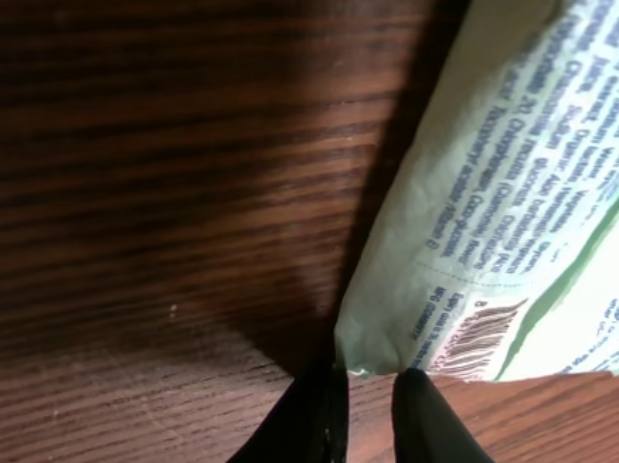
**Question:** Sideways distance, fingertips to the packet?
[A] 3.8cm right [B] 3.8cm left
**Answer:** A

